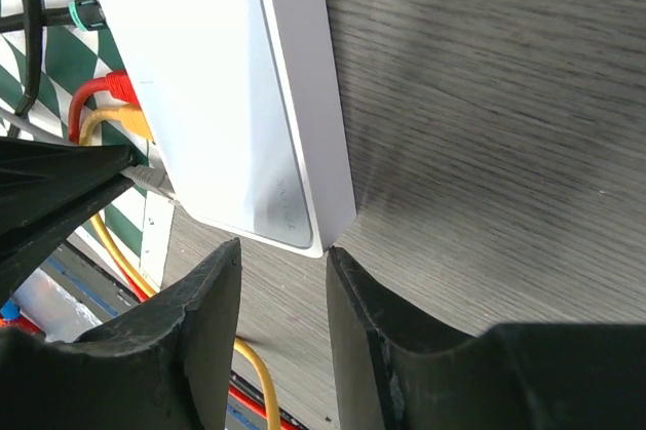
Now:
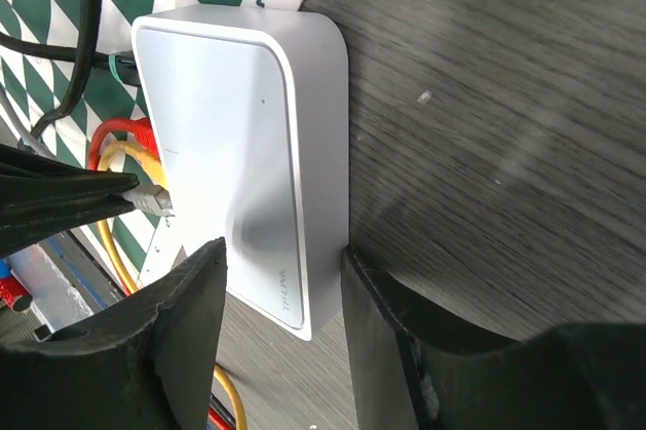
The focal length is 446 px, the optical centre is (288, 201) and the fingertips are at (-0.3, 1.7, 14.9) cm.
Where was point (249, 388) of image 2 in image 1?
[270, 351]
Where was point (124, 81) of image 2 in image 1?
[87, 26]
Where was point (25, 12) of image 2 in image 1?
out of view
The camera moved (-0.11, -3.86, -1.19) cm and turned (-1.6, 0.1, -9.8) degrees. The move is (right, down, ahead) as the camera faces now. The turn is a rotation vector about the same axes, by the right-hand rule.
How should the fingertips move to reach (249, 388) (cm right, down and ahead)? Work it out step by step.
In image 1: (270, 351)
Lens distortion: small
Corrected for the turn = (270, 351) rotated by (1.6, -0.1, 9.8) degrees = (245, 332)
Shift in y = 332 − 388 = -56 px
Pixels from centre = 332 − 201 = 131 px
Depth = (focal length × move down − pixels from centre × move ahead) / shift = (446 × (-3.86) − 131 × (-1.19)) / (-56) = (-1721.56 − (-155.89)) / (-56) = -1565.67 / (-56) = 28.0 cm
Right of the camera = (x − centre x) × depth / focal length = (249 − 288) × 28.0 / 446 = -2.4 cm
Down from the camera = (y − centre y) × depth / focal length = (388 − 201) × 28.0 / 446 = 11.7 cm
Offset = (right, down, depth) − fingertips = (-2.4, 11.7, 28.0) − (-0.3, 1.7, 14.9) = (-2.1, 10.0, 13.1) cm
Between the fingers? no
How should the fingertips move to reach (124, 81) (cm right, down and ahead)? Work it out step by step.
In image 1: (87, 26)
Lens distortion: small
Corrected for the turn = (87, 26) rotated by (1.6, -0.1, 9.8) degrees = (118, -21)
Shift in y = -21 − 81 = -102 px
Pixels from centre = -21 − 201 = -222 px
Depth = (focal length × move down − pixels from centre × move ahead) / shift = (446 × (-3.86) − (-222) × (-1.19)) / (-102) = (-1721.56 − 264.18) / (-102) = -1985.74 / (-102) = 19.5 cm
Right of the camera = (x − centre x) × depth / focal length = (124 − 288) × 19.5 / 446 = -7.2 cm
Down from the camera = (y − centre y) × depth / focal length = (81 − 201) × 19.5 / 446 = -5.2 cm
Offset = (right, down, depth) − fingertips = (-7.2, -5.2, 19.5) − (-0.3, 1.7, 14.9) = (-6.9, -6.9, 4.6) cm
Between the fingers? no
